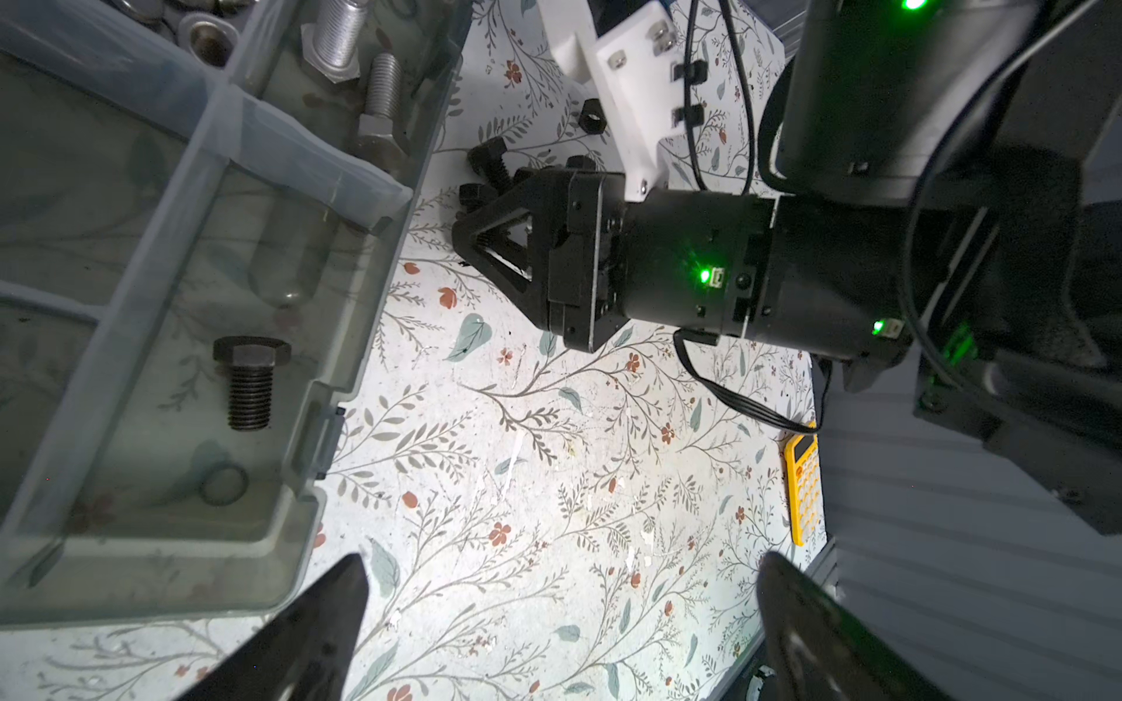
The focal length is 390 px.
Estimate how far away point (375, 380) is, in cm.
20.1
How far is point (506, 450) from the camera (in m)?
0.249
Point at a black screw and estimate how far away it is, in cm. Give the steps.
Location: (251, 356)
Edge pixels: (252, 336), (252, 430)
Size in pixels = 430 - 336 = 94 px
Actual size ≈ 3.5 cm
Depth = focal length · actual size / size in pixels = 390 · 3.5 / 94 = 14.5 cm
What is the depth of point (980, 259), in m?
0.116
